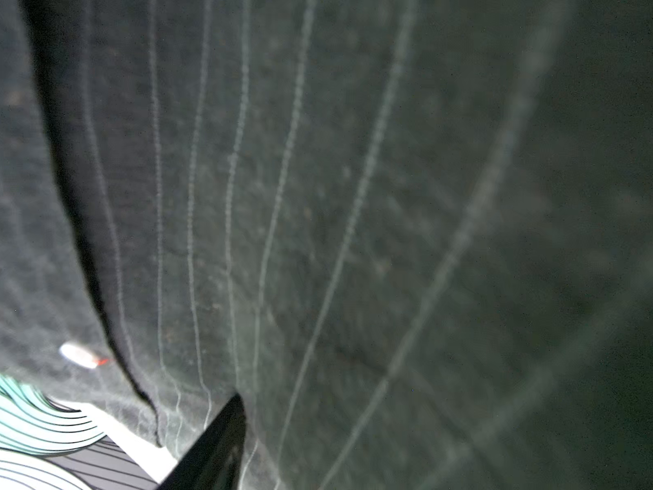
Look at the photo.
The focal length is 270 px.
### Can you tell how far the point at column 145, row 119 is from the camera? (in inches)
2 in

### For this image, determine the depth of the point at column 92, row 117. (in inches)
2 in

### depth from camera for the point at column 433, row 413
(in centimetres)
6 cm

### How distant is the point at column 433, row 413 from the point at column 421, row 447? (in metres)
0.01 m

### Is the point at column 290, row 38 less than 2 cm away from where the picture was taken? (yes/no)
no

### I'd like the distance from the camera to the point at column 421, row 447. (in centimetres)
6 cm

